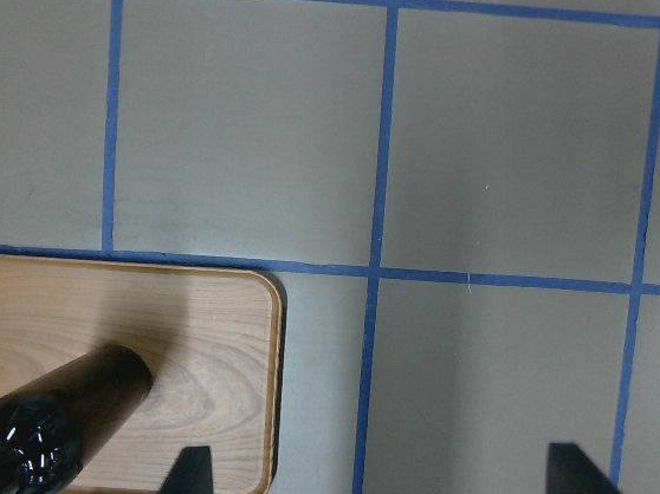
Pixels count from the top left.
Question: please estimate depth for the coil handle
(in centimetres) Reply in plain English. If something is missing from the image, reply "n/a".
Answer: n/a

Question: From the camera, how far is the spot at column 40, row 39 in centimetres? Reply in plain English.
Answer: Estimated at 48.9 cm.

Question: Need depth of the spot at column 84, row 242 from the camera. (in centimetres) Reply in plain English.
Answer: Roughly 49.9 cm from the viewpoint.

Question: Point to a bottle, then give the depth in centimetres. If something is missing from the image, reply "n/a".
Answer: column 47, row 429, 34.1 cm

